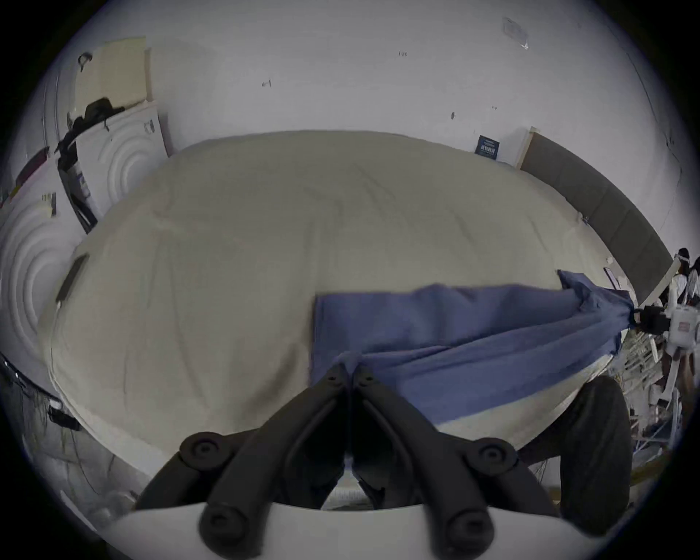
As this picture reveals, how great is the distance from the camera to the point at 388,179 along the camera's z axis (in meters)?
0.402

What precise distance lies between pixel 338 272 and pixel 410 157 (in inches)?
21.20

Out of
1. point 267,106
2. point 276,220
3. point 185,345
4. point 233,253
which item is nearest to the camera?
point 185,345

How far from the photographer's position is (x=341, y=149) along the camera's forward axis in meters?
0.548

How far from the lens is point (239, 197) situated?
1.057 ft

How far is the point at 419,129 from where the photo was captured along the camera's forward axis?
88.9 centimetres

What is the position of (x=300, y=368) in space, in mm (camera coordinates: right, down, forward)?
(-42, 73, 159)

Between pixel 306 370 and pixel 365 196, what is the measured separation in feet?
0.964

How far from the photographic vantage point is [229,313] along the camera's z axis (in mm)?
182

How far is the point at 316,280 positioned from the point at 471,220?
12.26 inches

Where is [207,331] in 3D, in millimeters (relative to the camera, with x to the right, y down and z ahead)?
(-139, 49, 167)

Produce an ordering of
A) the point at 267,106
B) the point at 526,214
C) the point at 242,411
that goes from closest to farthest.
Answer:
the point at 242,411, the point at 526,214, the point at 267,106

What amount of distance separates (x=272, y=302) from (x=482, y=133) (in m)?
1.438

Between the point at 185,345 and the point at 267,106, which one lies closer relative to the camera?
the point at 185,345

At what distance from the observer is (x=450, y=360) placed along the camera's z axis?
0.160m

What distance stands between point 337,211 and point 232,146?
26.76 inches

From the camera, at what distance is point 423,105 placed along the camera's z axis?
0.782 meters

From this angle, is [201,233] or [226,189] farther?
[226,189]

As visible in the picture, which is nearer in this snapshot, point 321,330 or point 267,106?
point 321,330

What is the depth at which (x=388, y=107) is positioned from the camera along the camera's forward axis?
0.794 m

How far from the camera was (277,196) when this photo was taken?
32.5 centimetres

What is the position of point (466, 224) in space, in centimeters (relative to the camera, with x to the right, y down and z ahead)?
(20.7, -10.2, 32.5)

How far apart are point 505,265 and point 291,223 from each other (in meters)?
0.335
